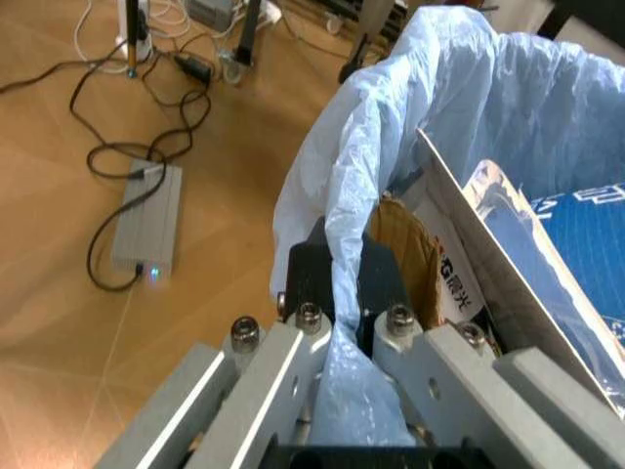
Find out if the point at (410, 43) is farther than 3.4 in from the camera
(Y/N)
Y.
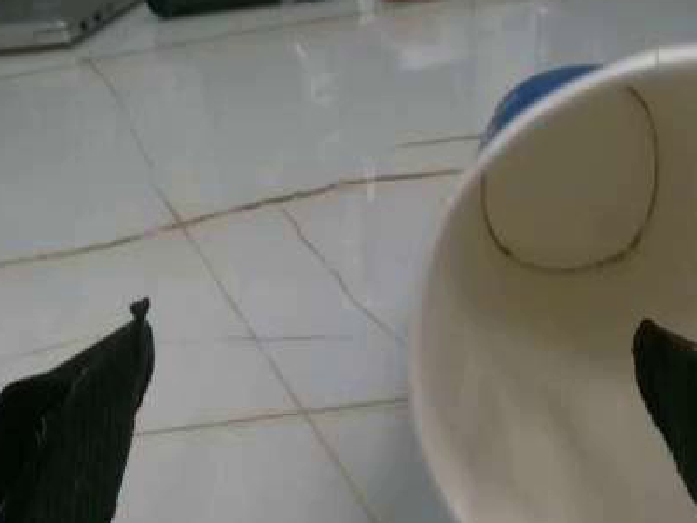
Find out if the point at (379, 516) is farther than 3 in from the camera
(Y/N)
Y.
